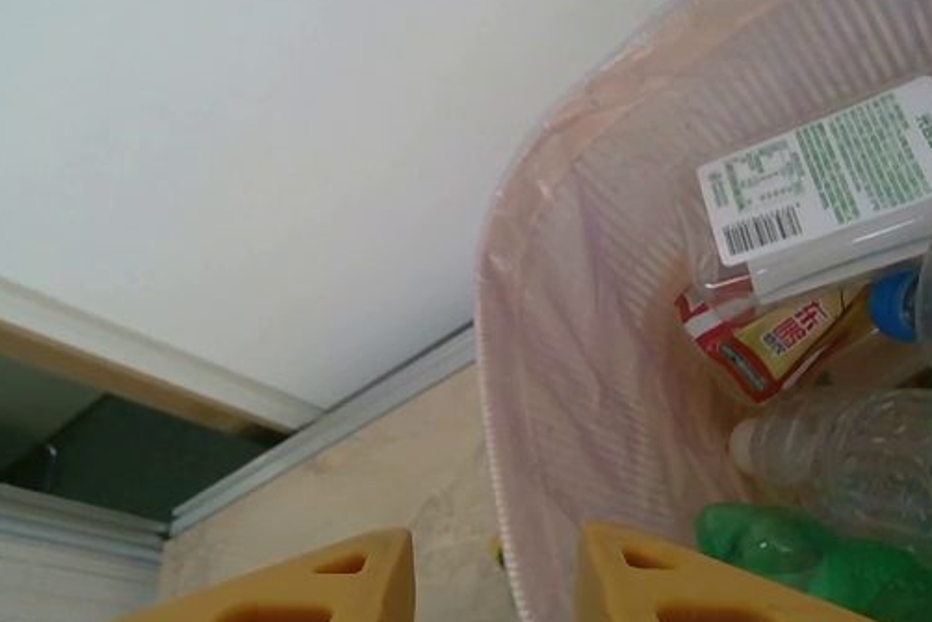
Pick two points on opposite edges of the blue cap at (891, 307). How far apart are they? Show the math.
True size ~ 2.7 cm
Opposite edges: (891, 336), (893, 271)
Size in pixels = sqrt((893 - 891)**2 + (336 - 271)**2) = 65 px
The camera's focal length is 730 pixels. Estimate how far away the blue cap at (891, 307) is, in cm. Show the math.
Depth = focal length * true size / size in pixels = 730 * 2.7 / 65 = 30.3 cm
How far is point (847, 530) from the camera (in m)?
0.275
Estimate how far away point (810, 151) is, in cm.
28.7
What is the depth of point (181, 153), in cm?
61.5
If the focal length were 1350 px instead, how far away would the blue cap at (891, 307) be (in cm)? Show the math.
Depth = focal length * true size / size in pixels = 1350 * 2.7 / 65 = 56.1 cm
